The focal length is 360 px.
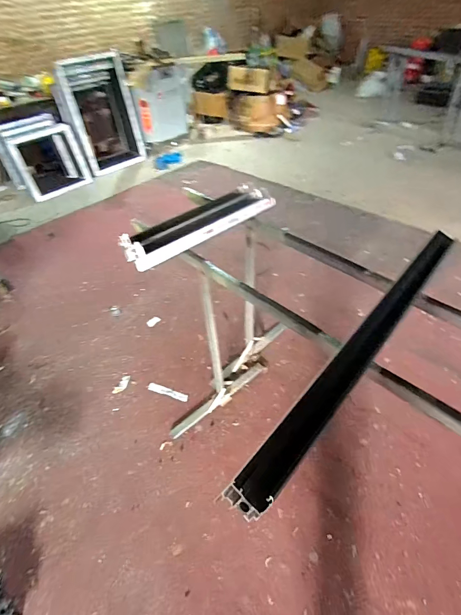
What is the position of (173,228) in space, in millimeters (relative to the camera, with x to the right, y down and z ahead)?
(-221, -307, 1395)

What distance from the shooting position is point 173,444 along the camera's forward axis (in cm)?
174.8

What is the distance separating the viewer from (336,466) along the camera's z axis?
1637 millimetres

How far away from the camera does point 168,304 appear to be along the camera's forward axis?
8.451 ft

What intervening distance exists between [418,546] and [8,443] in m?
1.979

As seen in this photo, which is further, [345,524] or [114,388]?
[114,388]

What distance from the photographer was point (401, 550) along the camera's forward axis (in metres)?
1.400

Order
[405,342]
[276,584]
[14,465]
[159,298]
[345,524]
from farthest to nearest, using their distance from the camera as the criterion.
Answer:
[159,298], [405,342], [14,465], [345,524], [276,584]

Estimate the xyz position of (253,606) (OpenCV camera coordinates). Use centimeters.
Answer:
(8.1, 105.4, 126.1)

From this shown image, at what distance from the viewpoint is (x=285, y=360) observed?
83.87 inches

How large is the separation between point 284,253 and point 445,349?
1249 millimetres

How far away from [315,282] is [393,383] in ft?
6.169

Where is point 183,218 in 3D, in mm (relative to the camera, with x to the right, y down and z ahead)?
(-195, -367, 1478)

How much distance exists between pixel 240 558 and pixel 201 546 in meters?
0.159

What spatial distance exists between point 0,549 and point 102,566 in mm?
442

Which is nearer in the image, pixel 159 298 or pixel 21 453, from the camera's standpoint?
pixel 21 453

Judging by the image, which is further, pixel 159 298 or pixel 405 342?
pixel 159 298

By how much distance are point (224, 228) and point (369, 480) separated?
128.5 centimetres

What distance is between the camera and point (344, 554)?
138.2cm

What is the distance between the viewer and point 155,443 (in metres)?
1.749

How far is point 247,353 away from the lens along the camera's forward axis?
2.088 metres

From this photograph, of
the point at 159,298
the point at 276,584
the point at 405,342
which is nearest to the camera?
the point at 276,584

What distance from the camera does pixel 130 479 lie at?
64.43 inches
